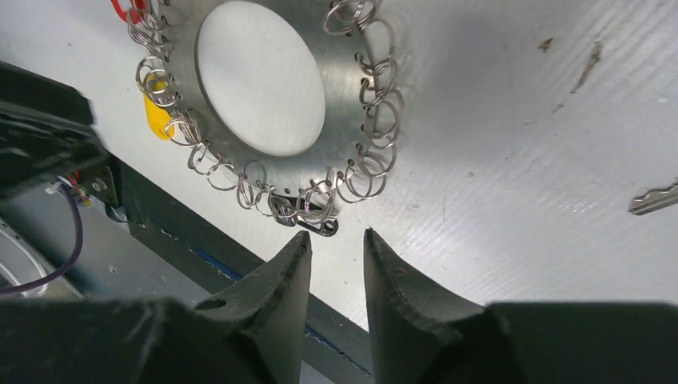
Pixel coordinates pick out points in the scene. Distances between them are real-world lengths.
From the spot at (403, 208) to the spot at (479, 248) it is 1.8 inches.
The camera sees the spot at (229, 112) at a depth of 8.4 inches.
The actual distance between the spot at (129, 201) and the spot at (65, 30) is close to 6.5 inches.
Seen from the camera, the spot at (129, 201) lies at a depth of 13.8 inches.
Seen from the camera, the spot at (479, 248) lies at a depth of 7.3 inches.
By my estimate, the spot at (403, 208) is 7.6 inches from the camera.
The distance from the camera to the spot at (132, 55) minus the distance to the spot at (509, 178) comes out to 2.8 inches.
